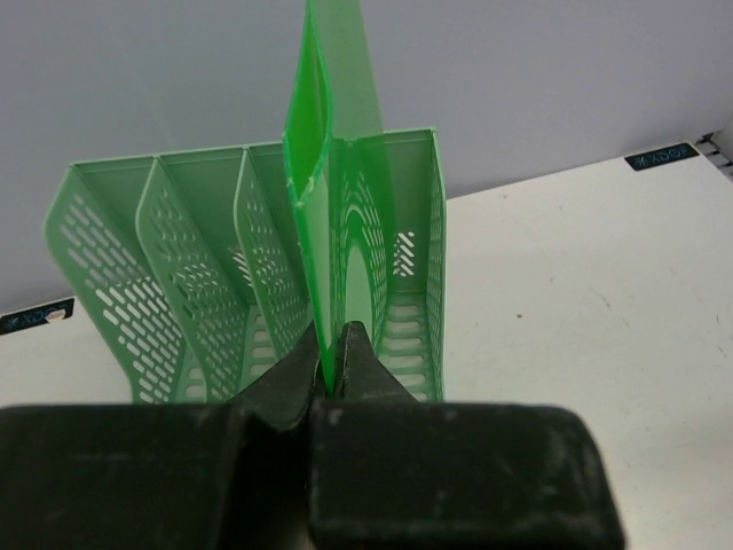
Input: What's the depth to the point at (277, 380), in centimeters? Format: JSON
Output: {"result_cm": 9.2}
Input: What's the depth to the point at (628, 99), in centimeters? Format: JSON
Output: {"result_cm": 62.2}
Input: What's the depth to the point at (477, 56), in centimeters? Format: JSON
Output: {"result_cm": 51.2}
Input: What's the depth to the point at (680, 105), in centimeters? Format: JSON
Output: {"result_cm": 65.8}
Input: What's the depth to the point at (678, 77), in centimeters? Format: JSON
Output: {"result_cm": 61.3}
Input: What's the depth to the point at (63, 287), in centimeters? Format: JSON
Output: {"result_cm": 64.6}
